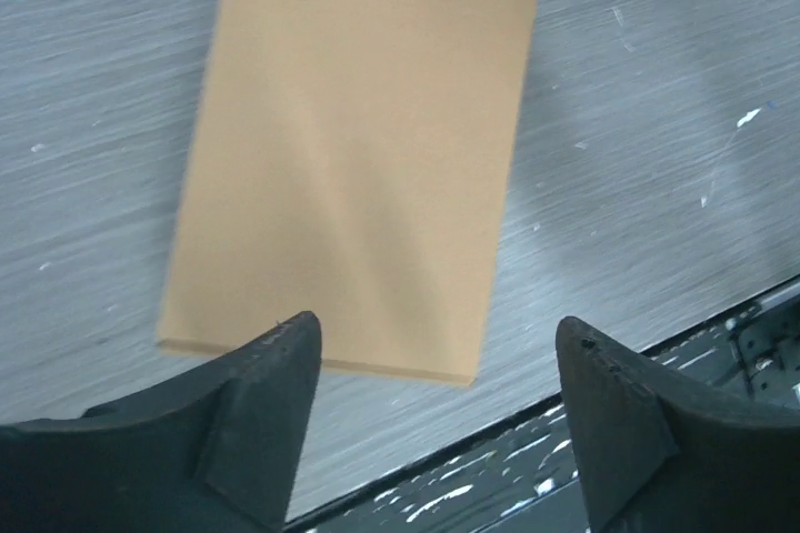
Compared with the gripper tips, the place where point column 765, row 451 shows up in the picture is lower.
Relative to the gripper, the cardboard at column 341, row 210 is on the left.
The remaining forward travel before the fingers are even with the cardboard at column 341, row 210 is 0.125 m.
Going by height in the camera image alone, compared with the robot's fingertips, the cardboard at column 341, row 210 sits higher.
